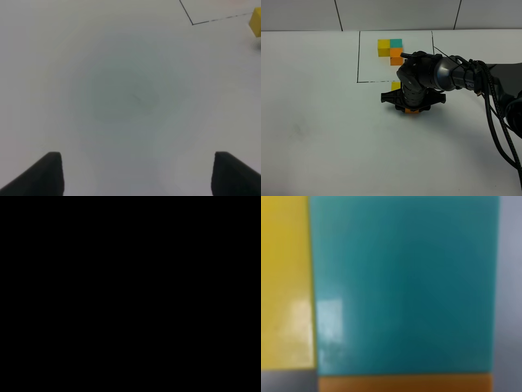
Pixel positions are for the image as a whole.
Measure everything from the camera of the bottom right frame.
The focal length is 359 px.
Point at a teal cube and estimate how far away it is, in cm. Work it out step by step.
Pixel: (404, 281)
Edges: (314, 284), (494, 284)
Size in pixels = 494 - 314 = 180 px
True size ≈ 4.4 cm
Distance from the camera = focal length * true size / size in pixels = 359 * 4.4 / 180 = 8.8 cm
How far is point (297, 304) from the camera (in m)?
0.090
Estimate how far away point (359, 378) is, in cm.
9.3
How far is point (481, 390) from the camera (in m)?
0.092
